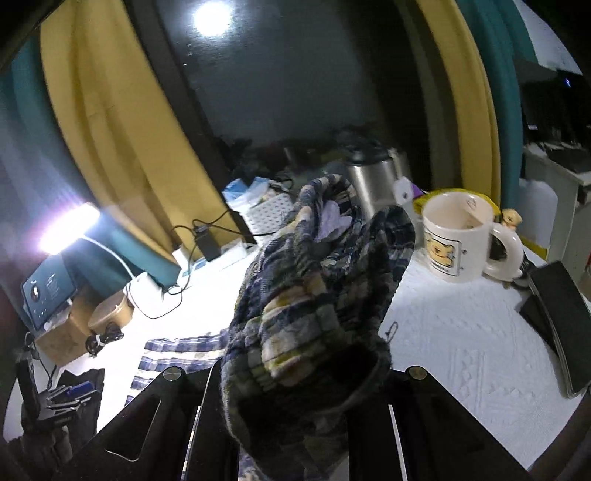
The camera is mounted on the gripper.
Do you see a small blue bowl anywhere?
no
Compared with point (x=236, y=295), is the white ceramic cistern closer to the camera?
not in frame
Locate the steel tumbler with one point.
(x=371, y=185)
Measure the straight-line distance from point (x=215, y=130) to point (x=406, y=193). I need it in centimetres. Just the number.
40.6
